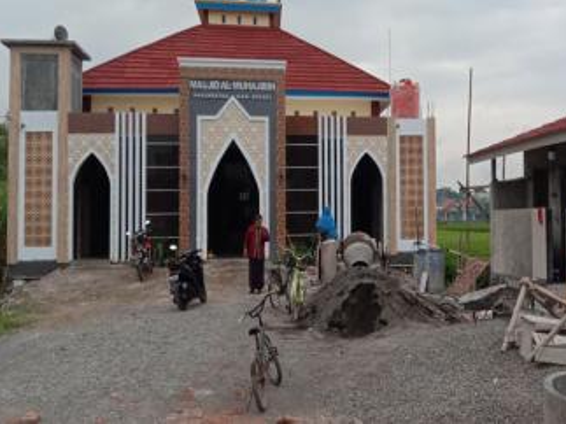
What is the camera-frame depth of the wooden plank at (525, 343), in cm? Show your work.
Edges: (529, 326), (525, 360)
Actual size across the line of sight: about 37.2 cm
Size in pixels = sqrt((529 - 525)^2 + (360 - 326)^2) = 34 px
Focal length: about 690 px
Distance = focal length * actual size / size in pixels = 690 * 37.2 / 34 = 754.9 cm
